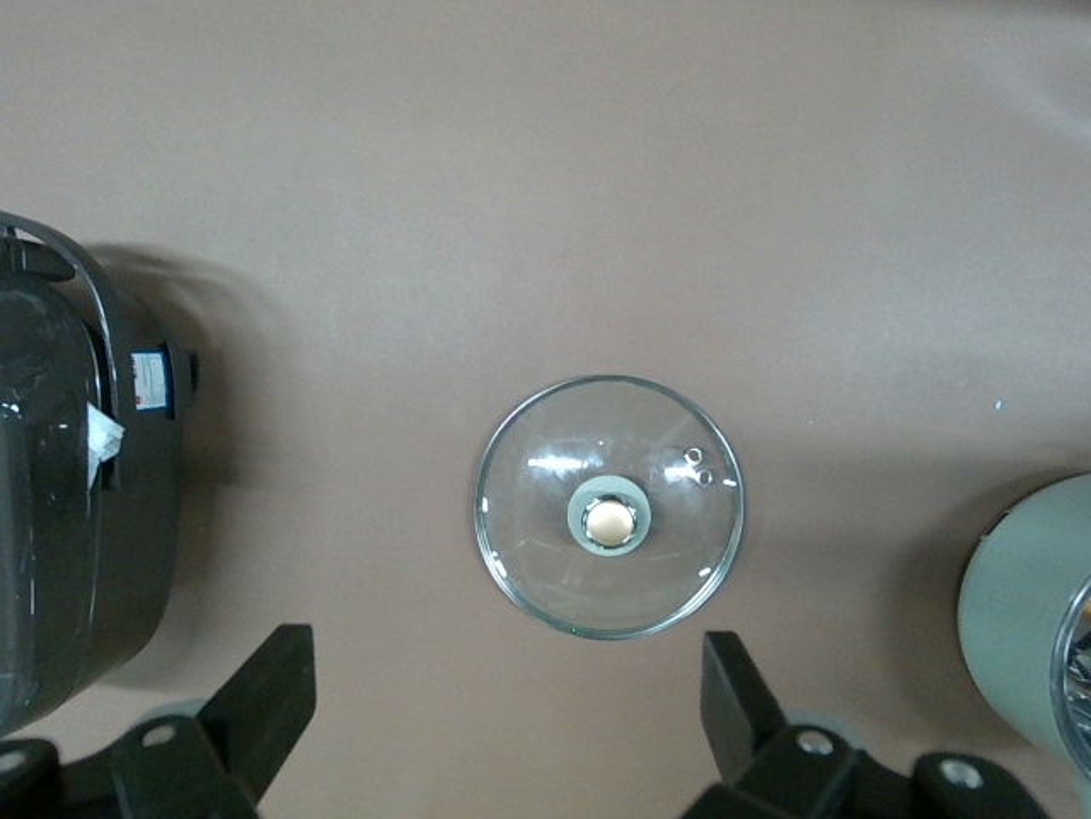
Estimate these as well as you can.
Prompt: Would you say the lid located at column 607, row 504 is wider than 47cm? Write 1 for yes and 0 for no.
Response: 0

